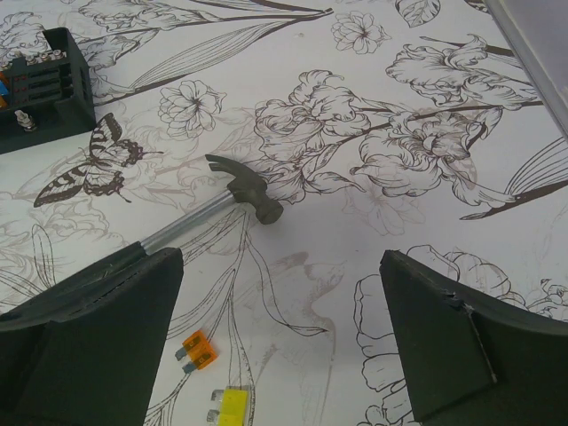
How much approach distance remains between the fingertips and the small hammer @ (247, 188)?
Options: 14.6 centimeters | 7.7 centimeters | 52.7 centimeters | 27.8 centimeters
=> 7.7 centimeters
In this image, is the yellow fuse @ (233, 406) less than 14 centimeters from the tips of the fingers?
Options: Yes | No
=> Yes
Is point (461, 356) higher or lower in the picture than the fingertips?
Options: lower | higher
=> lower
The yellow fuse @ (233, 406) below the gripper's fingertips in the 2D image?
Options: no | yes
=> yes
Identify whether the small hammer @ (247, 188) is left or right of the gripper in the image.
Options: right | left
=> left
